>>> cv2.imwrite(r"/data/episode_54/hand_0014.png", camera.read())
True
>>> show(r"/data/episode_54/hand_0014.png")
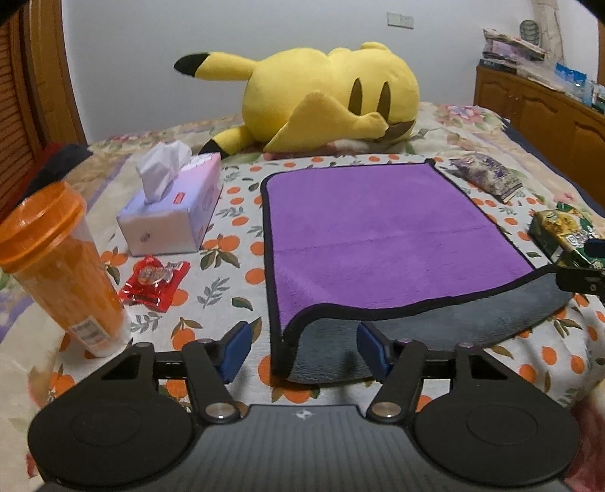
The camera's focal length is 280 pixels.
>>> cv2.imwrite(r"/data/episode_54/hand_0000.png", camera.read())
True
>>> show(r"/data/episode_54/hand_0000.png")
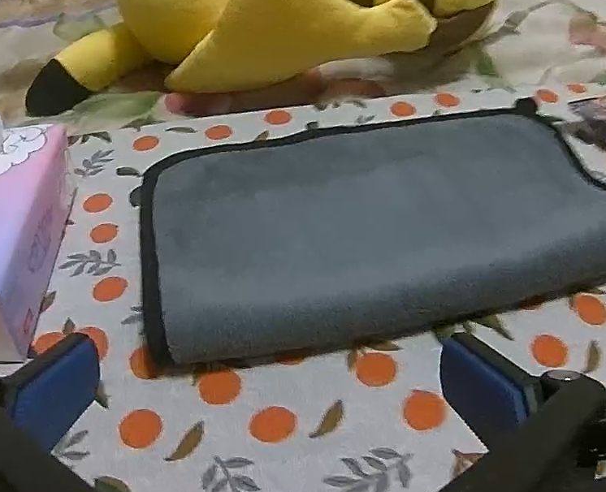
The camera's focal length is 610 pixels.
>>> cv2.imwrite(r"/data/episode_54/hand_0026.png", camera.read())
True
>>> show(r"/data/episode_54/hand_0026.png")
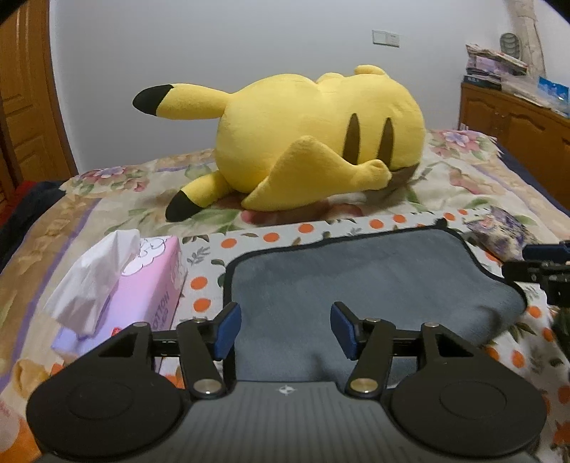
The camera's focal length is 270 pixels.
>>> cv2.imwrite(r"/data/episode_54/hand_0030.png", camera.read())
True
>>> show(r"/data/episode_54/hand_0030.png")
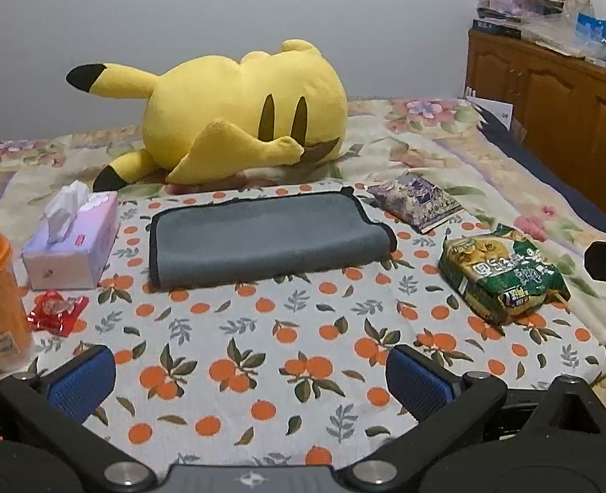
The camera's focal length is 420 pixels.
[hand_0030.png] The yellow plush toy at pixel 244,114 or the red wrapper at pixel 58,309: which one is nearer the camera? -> the red wrapper
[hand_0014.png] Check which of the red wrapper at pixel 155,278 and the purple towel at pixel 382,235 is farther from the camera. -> the purple towel
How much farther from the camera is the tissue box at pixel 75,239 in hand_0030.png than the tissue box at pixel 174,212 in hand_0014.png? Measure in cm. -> 18.5 centimetres
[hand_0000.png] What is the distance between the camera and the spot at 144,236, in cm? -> about 35.8 centimetres
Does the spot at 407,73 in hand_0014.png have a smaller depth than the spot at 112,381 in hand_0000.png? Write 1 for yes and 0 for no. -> 0
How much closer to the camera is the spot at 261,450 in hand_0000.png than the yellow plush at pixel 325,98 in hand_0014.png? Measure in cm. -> 15.2 centimetres
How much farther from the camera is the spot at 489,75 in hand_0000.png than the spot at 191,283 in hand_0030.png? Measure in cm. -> 9.9 centimetres
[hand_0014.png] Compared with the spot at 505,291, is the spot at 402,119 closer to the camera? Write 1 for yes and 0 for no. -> 0
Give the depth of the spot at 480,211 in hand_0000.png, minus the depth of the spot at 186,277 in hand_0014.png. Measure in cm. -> 9.8 centimetres
